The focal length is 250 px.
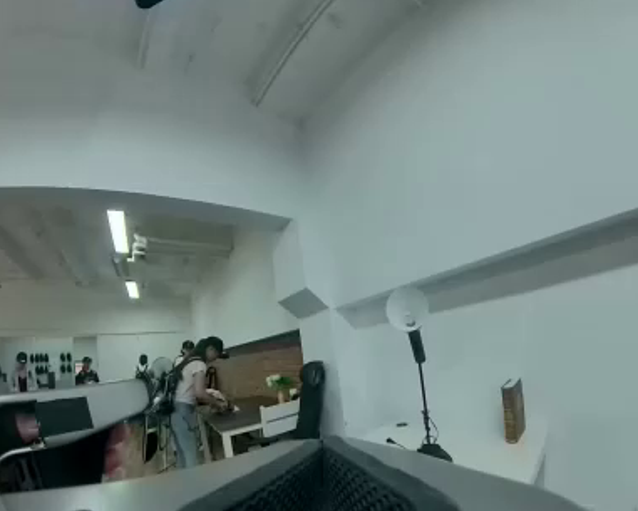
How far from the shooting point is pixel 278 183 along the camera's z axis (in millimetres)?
1807

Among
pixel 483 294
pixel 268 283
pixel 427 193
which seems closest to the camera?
pixel 483 294

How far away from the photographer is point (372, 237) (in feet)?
4.493

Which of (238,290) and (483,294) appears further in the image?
(238,290)

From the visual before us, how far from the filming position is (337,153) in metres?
1.732

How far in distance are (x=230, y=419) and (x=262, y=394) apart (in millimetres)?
1079

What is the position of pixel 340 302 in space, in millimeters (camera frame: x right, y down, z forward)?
(131, 279, 1499)

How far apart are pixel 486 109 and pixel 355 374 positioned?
153.4 centimetres

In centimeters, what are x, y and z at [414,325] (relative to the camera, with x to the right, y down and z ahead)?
(33.3, 23.6, 81.9)

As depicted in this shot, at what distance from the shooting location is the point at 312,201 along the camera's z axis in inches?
72.65

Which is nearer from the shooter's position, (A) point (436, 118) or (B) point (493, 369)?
(B) point (493, 369)

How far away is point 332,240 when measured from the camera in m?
1.646

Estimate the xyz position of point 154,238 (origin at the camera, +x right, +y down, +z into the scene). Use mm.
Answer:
(-2105, -288, 3025)

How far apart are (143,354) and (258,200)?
238.54 inches

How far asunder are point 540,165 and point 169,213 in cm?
186.3

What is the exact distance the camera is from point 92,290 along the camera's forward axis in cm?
516.0

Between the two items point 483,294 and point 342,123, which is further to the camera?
point 342,123

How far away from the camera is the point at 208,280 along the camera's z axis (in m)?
4.805

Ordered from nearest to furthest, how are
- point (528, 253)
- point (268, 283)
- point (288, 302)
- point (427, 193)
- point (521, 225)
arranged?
point (521, 225), point (528, 253), point (427, 193), point (288, 302), point (268, 283)

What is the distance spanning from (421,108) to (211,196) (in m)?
1.238

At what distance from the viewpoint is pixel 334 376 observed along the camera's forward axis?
140.5cm

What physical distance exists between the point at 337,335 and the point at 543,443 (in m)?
1.172

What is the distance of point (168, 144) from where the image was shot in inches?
57.06
